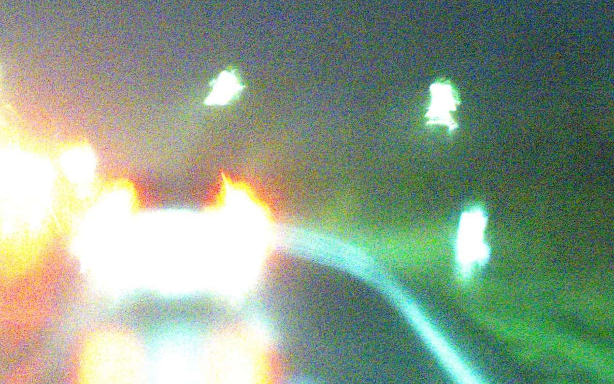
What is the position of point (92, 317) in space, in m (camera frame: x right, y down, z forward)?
(-2.05, 1.20, 15.81)

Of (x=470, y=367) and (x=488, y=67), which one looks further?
(x=488, y=67)

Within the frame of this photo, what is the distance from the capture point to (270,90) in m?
60.2

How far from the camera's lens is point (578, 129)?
35.1m

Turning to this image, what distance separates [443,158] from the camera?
143ft

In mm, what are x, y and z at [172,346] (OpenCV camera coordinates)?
(-1288, 1469, 15802)

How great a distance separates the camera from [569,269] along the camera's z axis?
25.0 m

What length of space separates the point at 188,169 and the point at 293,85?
44403mm

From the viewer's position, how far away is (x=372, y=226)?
47.4 m

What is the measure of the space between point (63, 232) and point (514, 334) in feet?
14.4

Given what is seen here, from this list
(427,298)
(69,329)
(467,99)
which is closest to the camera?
(69,329)

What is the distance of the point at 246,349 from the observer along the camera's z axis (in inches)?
618

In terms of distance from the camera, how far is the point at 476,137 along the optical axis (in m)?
43.0

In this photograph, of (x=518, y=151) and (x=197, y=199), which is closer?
(x=197, y=199)

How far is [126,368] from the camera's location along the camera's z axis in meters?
15.6

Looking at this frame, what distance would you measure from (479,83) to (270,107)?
57.4ft

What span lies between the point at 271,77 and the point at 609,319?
43153mm

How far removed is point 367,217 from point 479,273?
25072 mm

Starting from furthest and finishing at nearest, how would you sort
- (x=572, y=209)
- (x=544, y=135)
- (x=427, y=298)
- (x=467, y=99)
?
(x=467, y=99)
(x=544, y=135)
(x=572, y=209)
(x=427, y=298)

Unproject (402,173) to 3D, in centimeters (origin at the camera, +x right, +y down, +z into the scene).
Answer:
(259, -49, 4498)

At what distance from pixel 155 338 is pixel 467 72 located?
93.5ft

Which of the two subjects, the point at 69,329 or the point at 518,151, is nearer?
the point at 69,329

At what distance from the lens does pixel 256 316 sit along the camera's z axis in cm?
1568
